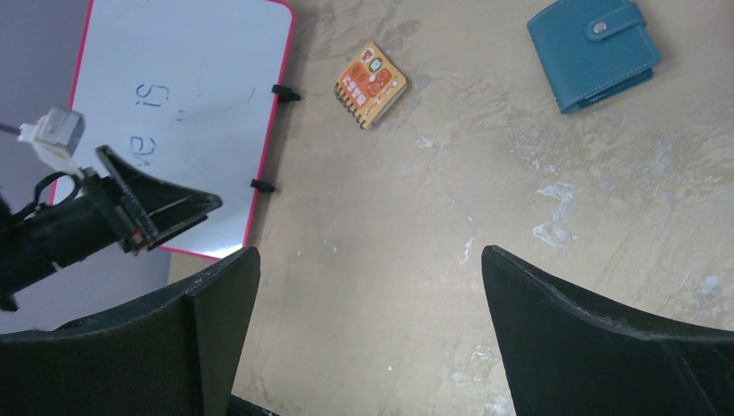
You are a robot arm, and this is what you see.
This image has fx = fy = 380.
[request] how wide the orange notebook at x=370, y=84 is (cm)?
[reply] 8.1 cm
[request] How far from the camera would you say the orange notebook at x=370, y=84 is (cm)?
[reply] 49.2 cm
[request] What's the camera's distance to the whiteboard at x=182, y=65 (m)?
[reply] 0.570 m
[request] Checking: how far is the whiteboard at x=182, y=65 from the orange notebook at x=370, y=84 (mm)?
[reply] 305 mm
